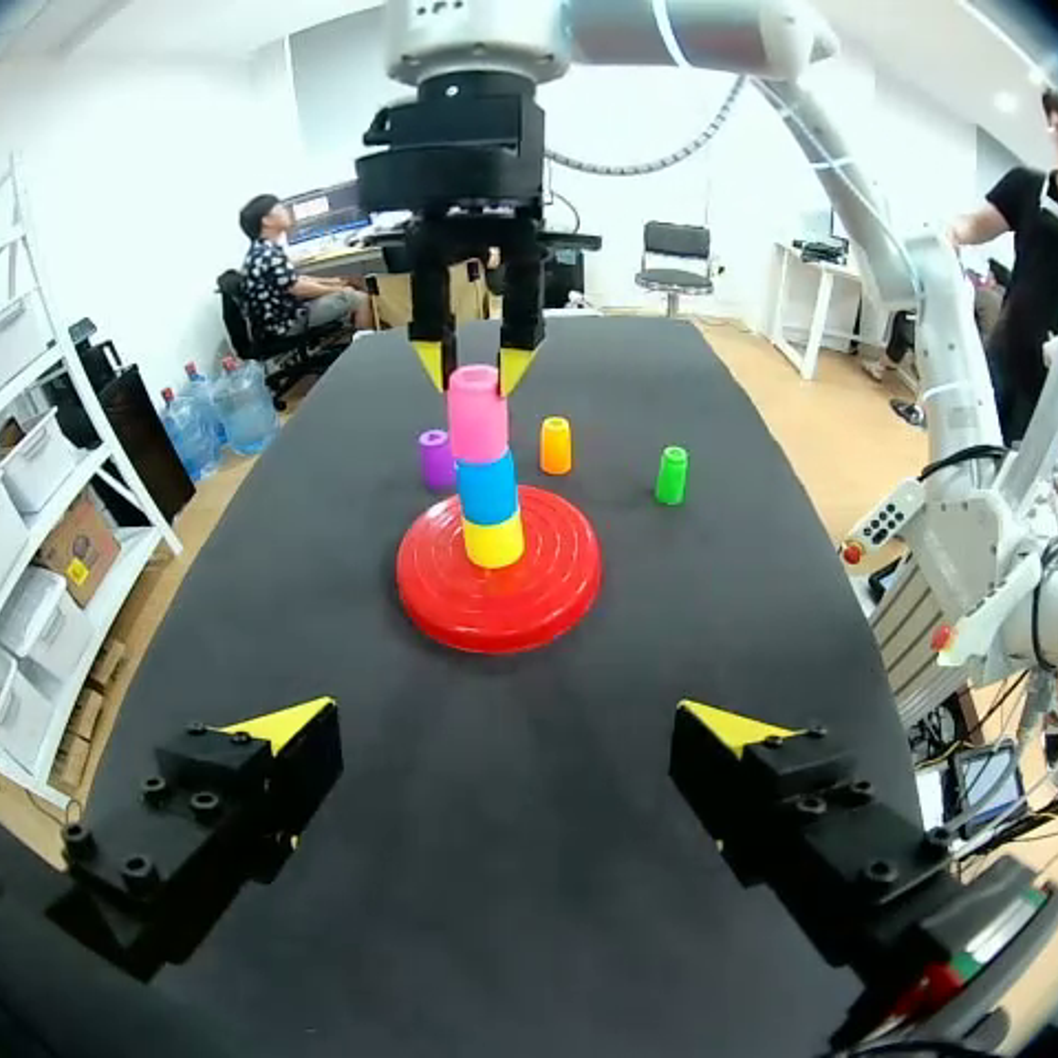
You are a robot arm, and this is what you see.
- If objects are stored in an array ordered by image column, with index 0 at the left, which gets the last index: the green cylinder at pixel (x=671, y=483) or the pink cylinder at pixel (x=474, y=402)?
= the green cylinder
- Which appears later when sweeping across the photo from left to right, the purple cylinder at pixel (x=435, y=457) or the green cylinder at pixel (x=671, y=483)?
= the green cylinder
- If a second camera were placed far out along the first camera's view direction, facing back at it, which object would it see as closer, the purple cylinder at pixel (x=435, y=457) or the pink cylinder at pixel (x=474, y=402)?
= the purple cylinder
